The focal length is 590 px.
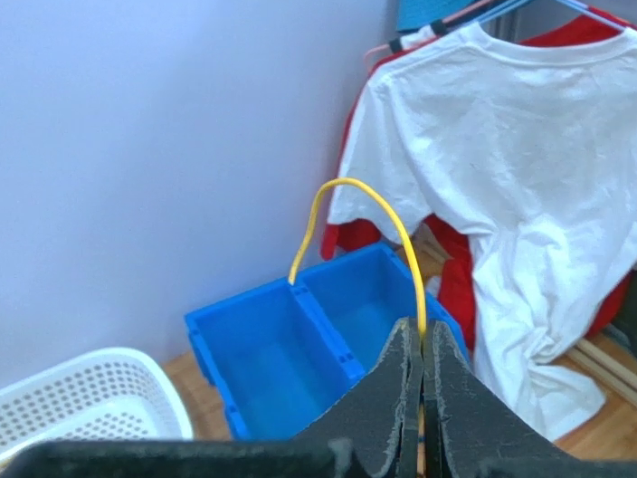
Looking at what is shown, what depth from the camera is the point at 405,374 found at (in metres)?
0.103

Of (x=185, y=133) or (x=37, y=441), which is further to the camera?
(x=37, y=441)

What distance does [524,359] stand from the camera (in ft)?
2.500

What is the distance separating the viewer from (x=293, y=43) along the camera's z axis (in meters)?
0.737

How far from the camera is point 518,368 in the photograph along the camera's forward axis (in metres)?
0.750

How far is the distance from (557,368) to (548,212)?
8.87 inches

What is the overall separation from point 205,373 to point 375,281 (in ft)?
0.984

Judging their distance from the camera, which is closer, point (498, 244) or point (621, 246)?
point (621, 246)

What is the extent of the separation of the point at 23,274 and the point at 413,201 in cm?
48.2

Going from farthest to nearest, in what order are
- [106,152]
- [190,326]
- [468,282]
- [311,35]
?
[468,282]
[190,326]
[311,35]
[106,152]

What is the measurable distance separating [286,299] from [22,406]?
13.62 inches

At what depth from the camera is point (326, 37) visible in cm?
75.6

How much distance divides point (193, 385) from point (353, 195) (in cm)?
34.9

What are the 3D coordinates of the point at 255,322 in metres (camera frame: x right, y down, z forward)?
(-0.085, 0.119, 0.859)

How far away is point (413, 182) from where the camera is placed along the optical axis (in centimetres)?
81.7

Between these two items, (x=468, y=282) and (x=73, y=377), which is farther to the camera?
(x=468, y=282)

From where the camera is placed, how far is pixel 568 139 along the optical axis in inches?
28.40

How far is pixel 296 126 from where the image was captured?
31.59 inches

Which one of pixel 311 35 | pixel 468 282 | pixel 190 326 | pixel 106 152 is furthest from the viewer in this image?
pixel 468 282

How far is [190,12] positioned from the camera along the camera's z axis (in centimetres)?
65.9

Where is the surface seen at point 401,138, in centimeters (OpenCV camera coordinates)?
(11.0, -13.2, 76.8)

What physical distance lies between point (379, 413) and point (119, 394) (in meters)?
0.818

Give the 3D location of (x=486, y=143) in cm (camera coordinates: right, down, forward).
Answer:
(22.2, -12.7, 75.5)
